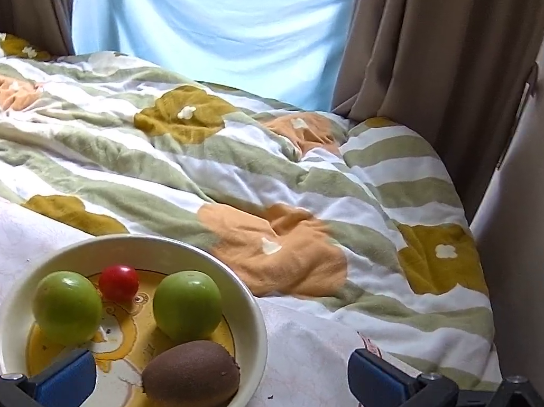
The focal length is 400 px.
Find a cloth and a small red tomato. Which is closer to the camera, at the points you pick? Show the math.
Cloth: pixel (452, 14), depth ≈ 78.8 cm
Small red tomato: pixel (117, 281), depth ≈ 30.9 cm
Compare the depths: 30.9 < 78.8
Closer: small red tomato
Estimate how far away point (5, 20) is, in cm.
131.2
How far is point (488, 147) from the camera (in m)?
1.006
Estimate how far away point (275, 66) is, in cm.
132.4
